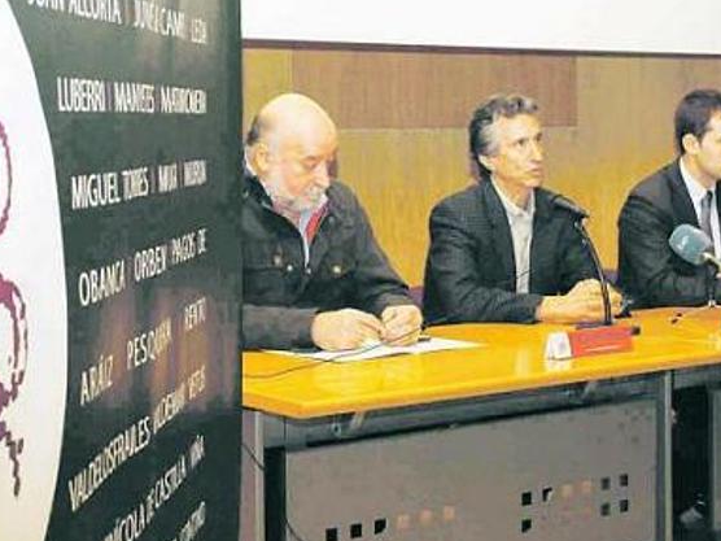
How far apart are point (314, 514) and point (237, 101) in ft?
4.86

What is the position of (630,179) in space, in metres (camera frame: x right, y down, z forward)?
(1.01, -0.34, 5.91)

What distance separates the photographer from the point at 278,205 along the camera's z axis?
408 cm

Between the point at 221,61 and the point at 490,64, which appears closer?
the point at 221,61

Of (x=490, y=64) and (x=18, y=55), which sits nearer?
(x=18, y=55)

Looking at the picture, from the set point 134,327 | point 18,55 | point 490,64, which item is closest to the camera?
point 18,55

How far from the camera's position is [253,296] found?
4034 mm

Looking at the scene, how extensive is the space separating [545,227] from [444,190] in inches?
32.5

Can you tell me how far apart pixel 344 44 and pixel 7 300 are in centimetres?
317

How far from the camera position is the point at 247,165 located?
13.4 feet

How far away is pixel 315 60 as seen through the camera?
5.04 meters

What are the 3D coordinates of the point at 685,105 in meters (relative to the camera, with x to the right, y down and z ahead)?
(1.06, -0.54, 5.13)

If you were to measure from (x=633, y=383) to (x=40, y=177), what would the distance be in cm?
311

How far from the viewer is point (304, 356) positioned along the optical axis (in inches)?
150

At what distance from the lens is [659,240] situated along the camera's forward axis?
4.91 meters

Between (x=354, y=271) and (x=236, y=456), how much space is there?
2139mm

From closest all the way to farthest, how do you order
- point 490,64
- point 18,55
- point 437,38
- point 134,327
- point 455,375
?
point 18,55 → point 134,327 → point 455,375 → point 437,38 → point 490,64

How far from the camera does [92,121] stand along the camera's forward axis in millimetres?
1303

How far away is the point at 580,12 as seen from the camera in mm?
4717

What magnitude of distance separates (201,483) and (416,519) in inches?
68.2

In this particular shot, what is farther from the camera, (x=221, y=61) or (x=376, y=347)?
(x=376, y=347)

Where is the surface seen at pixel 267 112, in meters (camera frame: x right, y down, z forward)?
(-0.24, -0.41, 4.10)

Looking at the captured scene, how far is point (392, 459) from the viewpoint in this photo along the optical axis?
11.5ft
